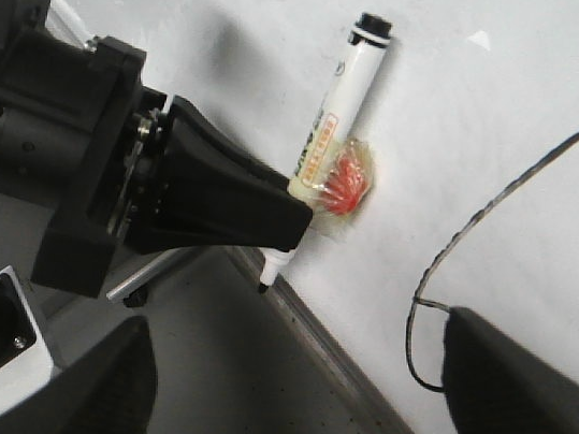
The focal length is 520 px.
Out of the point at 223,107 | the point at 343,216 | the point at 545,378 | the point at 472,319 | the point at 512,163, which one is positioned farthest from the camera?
the point at 223,107

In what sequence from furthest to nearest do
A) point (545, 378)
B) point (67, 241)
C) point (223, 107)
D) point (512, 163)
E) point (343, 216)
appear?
1. point (223, 107)
2. point (343, 216)
3. point (512, 163)
4. point (67, 241)
5. point (545, 378)

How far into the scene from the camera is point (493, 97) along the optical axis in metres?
0.19

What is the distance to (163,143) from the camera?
20.3 cm

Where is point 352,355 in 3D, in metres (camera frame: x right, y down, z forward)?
(0.030, 0.066, 0.253)

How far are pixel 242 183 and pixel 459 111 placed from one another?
89mm

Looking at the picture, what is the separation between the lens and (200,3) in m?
0.33

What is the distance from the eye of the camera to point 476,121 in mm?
194

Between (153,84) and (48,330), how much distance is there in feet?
0.75

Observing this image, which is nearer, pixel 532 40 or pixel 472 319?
pixel 472 319

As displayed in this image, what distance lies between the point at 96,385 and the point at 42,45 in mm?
142

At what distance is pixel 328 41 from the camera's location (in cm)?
24.5

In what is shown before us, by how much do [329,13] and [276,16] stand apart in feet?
0.13

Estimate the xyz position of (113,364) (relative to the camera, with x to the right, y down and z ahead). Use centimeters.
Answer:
(-3.0, 2.5, 9.2)

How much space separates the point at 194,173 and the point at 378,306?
0.10m

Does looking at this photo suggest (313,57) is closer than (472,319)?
No

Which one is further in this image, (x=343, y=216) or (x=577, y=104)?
(x=343, y=216)

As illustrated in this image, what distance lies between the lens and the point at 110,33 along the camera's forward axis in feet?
1.36

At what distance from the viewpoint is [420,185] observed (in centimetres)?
21.5

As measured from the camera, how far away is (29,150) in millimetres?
182

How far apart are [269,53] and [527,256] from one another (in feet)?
0.55

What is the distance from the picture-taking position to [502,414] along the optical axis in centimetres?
8.7

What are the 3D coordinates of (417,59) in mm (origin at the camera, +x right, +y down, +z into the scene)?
(51, -63, 210)
